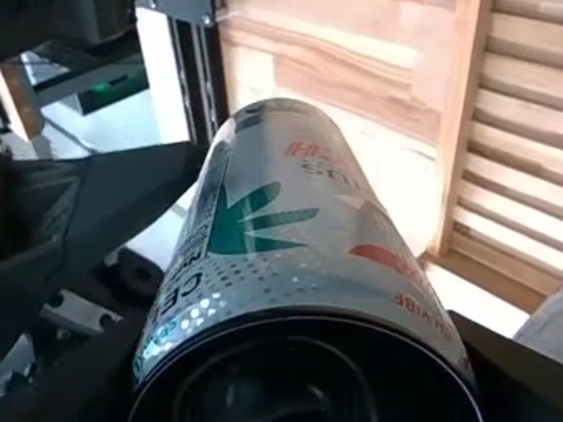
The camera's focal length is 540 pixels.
1. Estimate depth: point 439,65.
1: 133 mm
2: 239 mm
3: 74 mm
4: 432 mm
4
2. How far does the camera sit from point 146,57?
1: 748 mm
2: 1200 mm
3: 466 mm
4: 1925 mm
1
3. What's the distance to point 33,292 from the camera position?
1: 133 mm
2: 284 mm
3: 604 mm
1
4. Give me the depth of point 371,257.
1: 83 mm
2: 122 mm
1
5. which one is more distant point 0,409 or point 163,303
1: point 0,409
2: point 163,303
2
6. Please determine how far apart point 0,409 and point 163,303 are.
1: 28 mm
2: 53 mm
1
